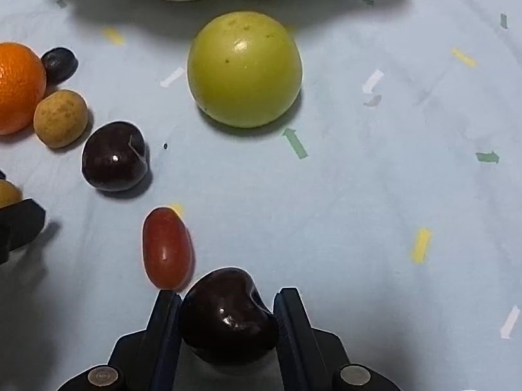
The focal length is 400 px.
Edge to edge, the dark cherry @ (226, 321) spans 24 millimeters.
